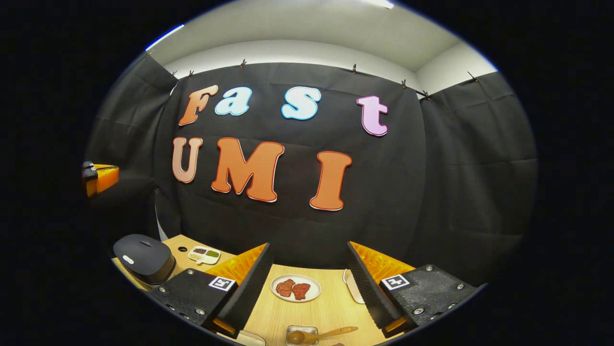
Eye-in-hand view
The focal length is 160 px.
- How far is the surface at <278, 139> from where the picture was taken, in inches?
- Relative to the camera, the surface at <278, 139> sits at a depth of 28.1 in.
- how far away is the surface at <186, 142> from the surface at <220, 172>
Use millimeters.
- The distance from the surface at <220, 172> to the surface at <186, 142> is 353 mm.
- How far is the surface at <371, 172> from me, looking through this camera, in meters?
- The distance between the lens and the surface at <371, 172> is 0.726 m.
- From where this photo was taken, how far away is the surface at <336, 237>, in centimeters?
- The surface at <336, 237> lies at roughly 71.0 cm from the camera.
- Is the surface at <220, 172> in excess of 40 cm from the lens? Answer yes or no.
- Yes.
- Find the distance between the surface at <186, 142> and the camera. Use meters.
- The distance from the camera to the surface at <186, 142> is 0.690 m.
